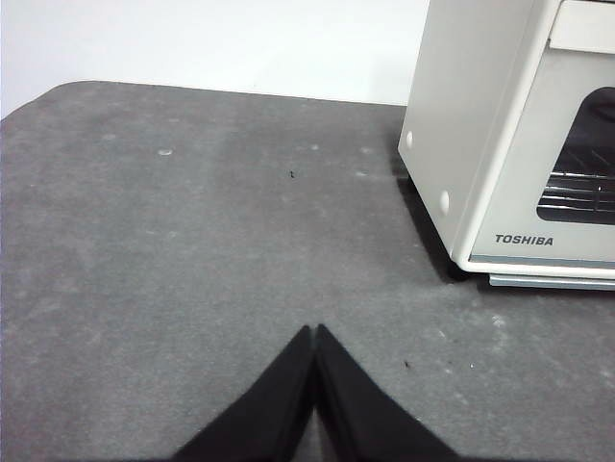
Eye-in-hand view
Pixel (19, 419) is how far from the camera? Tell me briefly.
Roughly 21.8 centimetres.
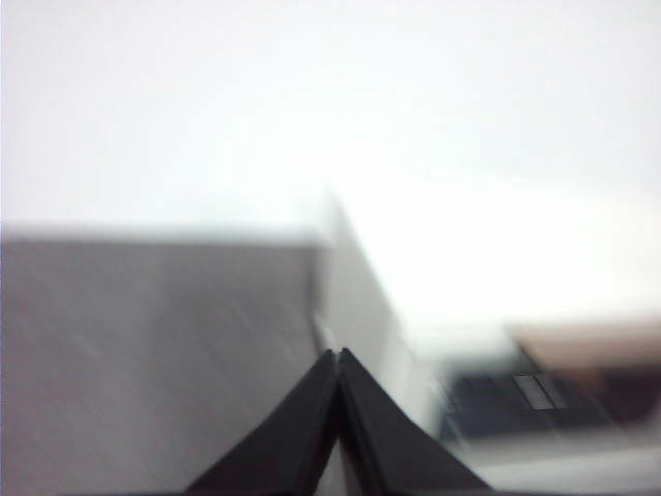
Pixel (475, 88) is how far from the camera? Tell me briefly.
Roughly 63.5 centimetres.
